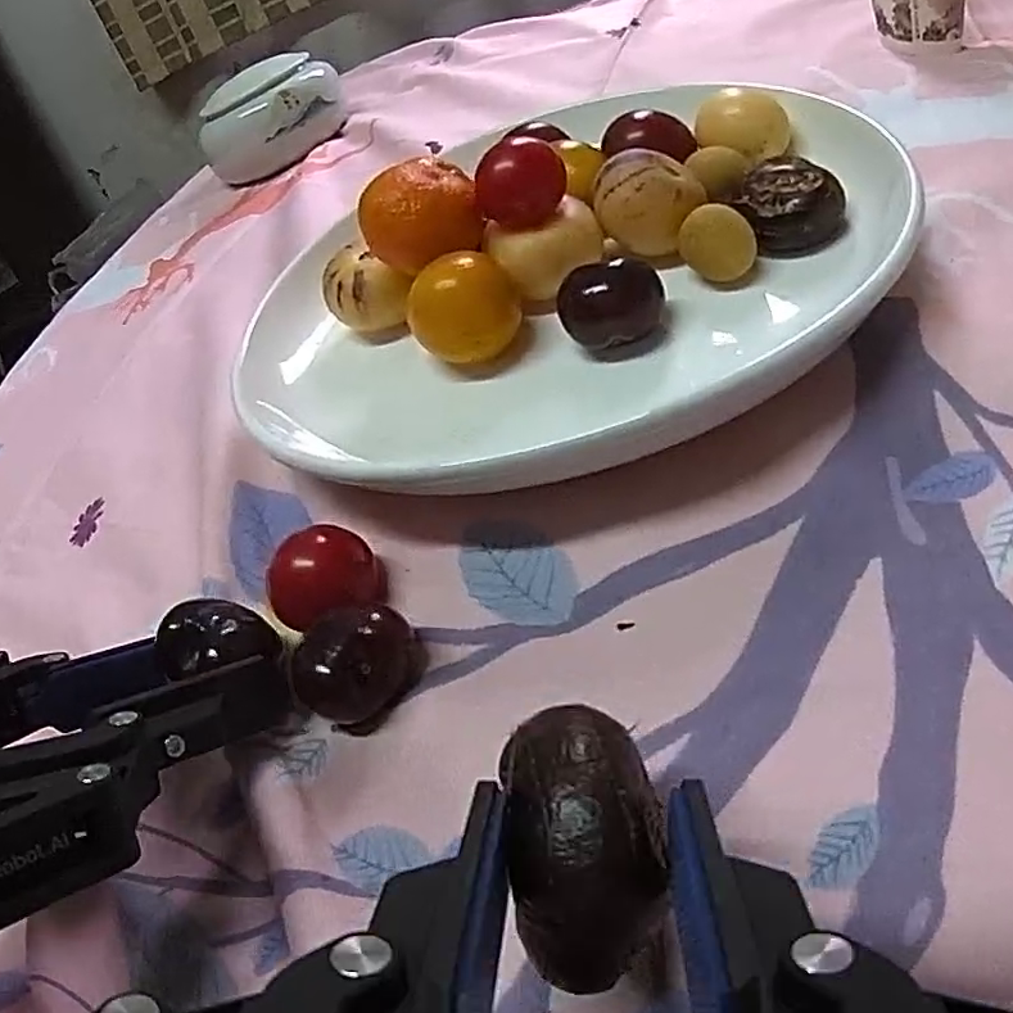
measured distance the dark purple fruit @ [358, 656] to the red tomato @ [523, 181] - 7 inches
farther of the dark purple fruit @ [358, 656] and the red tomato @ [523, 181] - the red tomato
